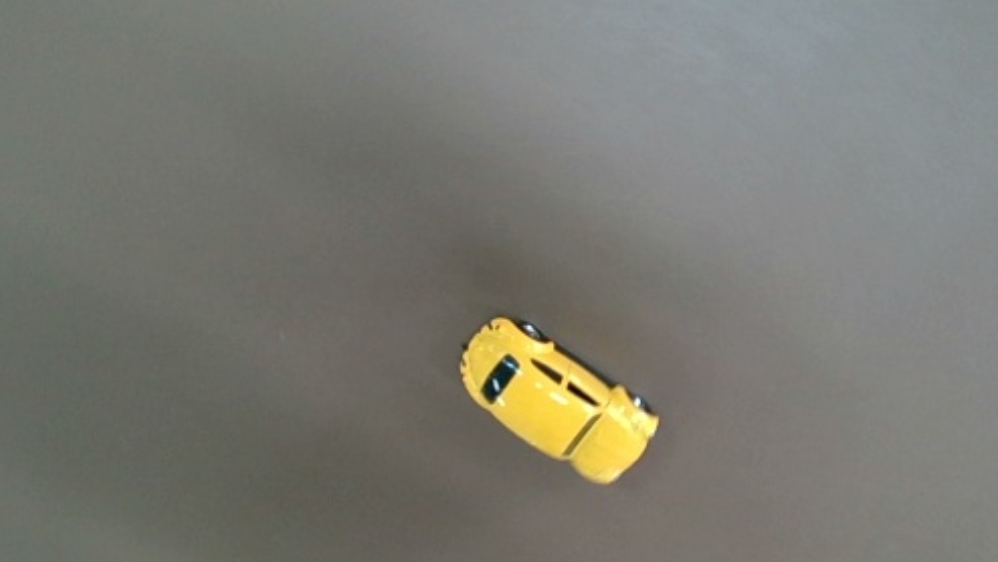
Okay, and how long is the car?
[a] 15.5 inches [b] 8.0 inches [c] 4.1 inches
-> [c]
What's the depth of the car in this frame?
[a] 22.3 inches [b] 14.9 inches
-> [b]
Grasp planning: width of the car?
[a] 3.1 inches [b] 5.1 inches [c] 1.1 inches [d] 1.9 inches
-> [d]
